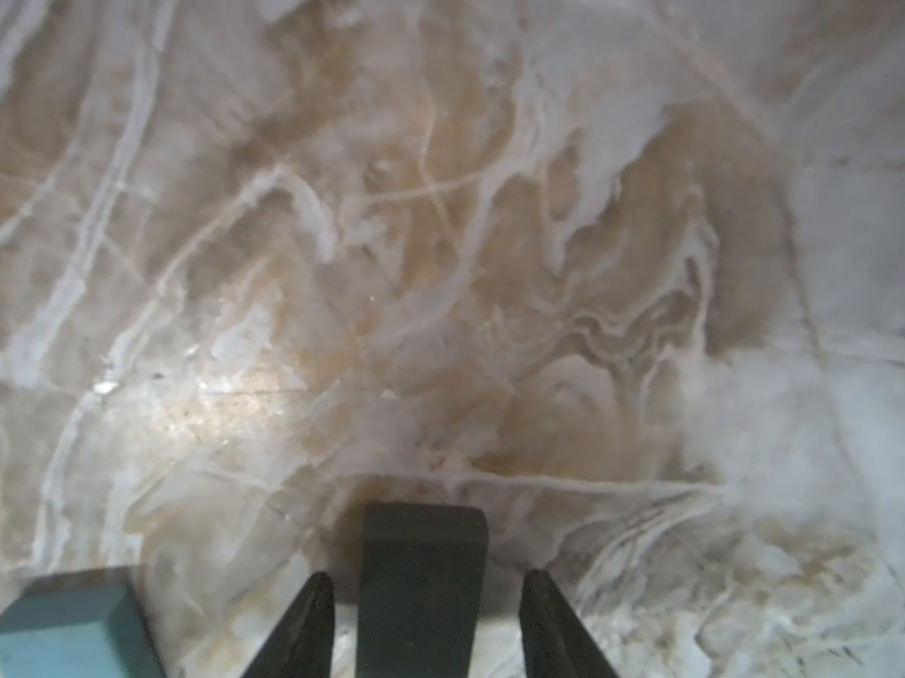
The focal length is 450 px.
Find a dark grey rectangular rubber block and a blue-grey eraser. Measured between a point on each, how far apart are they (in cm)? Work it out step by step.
Dark grey rectangular rubber block: at (423, 541), depth ≈ 8.7 cm
Blue-grey eraser: at (68, 641), depth ≈ 8.9 cm
Offset in the image plane ≈ 7.3 cm
Depth offset = 8.9 − 8.7 = 0.2 cm
Distance = √(offset in the image plane² + depth offset²) = √(7.3² + 0.2²) = 7.3 cm
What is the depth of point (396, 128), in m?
0.073
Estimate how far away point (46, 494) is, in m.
0.090
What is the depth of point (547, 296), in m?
0.082
